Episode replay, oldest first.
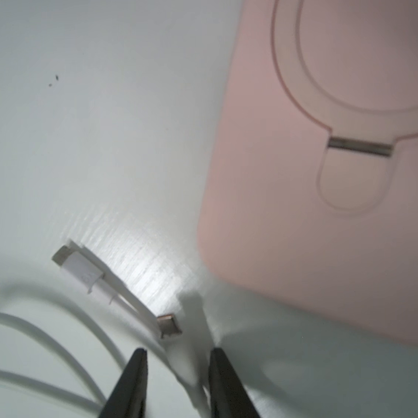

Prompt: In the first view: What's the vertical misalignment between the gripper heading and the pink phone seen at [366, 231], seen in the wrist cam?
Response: up: 5 centimetres

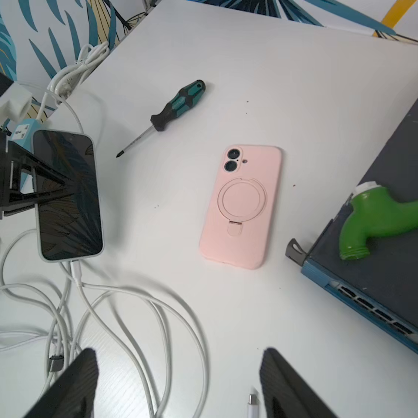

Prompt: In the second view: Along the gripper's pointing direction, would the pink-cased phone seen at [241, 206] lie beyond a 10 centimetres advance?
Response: yep

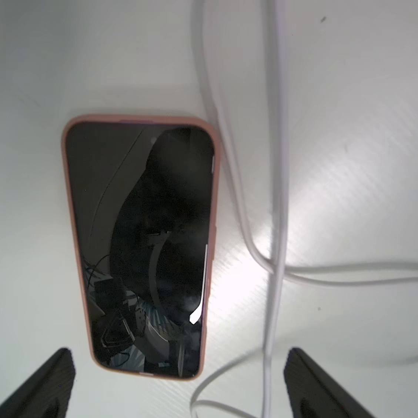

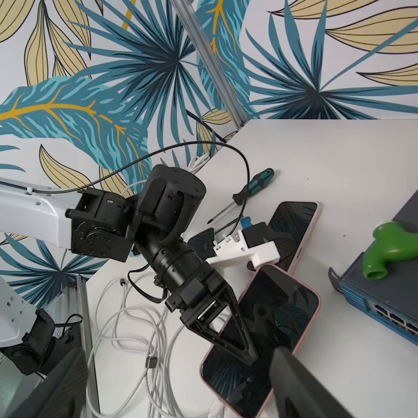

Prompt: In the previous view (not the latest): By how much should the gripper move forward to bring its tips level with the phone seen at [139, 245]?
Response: 5 centimetres

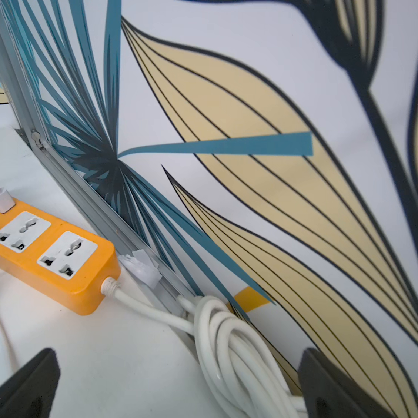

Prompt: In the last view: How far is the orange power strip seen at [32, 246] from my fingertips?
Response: 16 centimetres

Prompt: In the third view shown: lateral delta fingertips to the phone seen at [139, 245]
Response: left: 2 centimetres

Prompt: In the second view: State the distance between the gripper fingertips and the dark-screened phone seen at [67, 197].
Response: 27 centimetres

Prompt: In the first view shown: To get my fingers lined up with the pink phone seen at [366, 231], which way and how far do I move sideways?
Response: right: 5 centimetres

